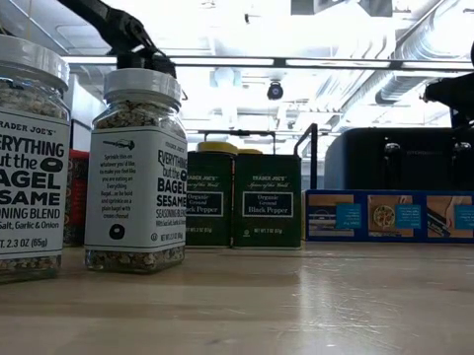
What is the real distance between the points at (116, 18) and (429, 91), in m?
0.56
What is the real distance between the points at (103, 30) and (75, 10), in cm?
5.5
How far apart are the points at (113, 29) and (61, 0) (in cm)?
9.1
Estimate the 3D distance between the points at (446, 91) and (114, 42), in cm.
60.5
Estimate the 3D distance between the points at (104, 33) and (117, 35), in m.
0.03
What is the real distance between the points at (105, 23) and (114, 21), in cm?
1.7
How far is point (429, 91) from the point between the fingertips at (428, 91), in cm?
0.4
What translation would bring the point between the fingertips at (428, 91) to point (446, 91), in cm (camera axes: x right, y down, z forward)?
1.6, 0.3, -1.0
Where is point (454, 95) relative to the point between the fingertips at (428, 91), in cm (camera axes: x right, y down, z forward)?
2.3, 0.8, -1.4
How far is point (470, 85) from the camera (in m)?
0.37
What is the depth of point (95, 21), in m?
0.62
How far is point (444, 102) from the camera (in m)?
0.39
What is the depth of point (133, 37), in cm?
64.7
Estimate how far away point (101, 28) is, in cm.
62.9
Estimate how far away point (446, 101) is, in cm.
38.8
